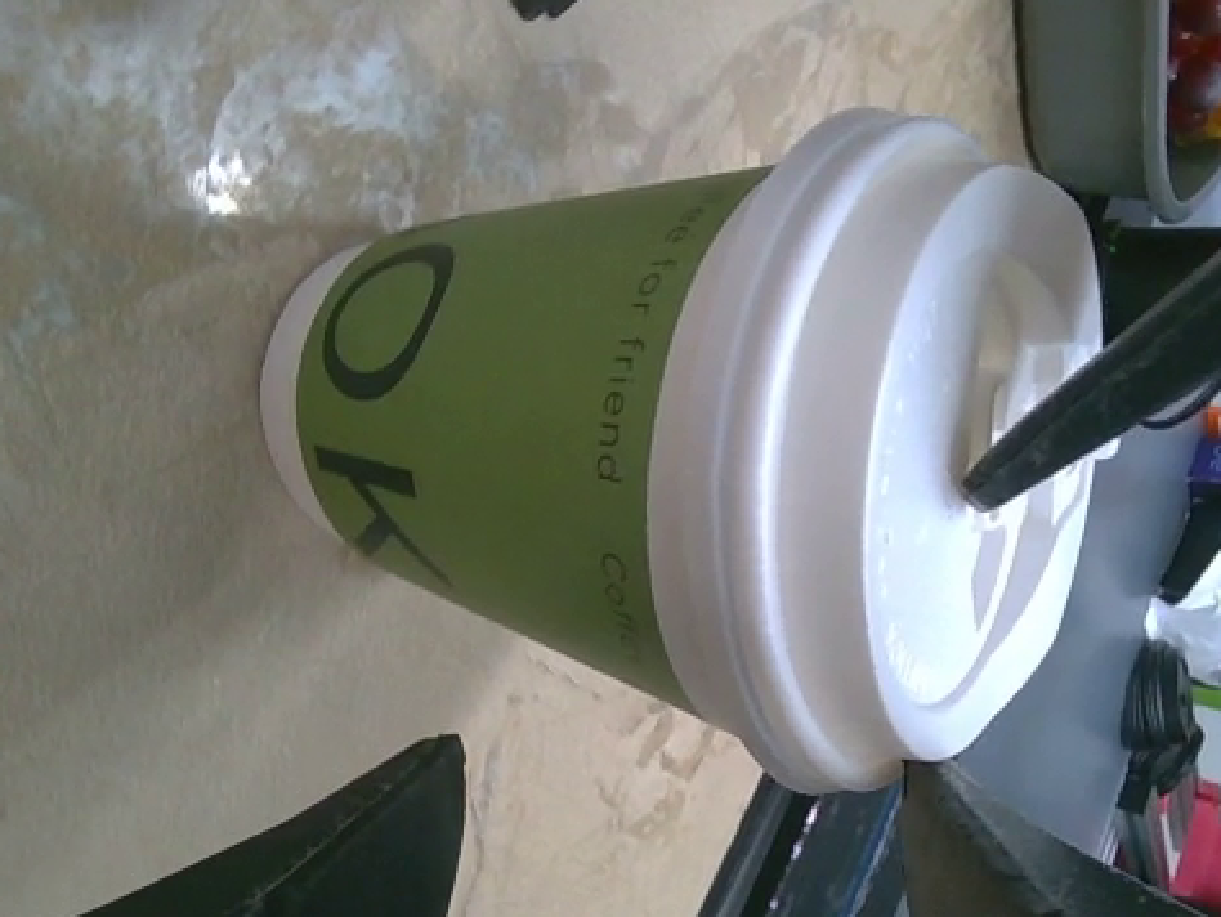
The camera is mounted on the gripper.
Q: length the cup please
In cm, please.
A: 11.4
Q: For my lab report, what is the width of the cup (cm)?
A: 8.0
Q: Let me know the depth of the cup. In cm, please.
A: 11.0
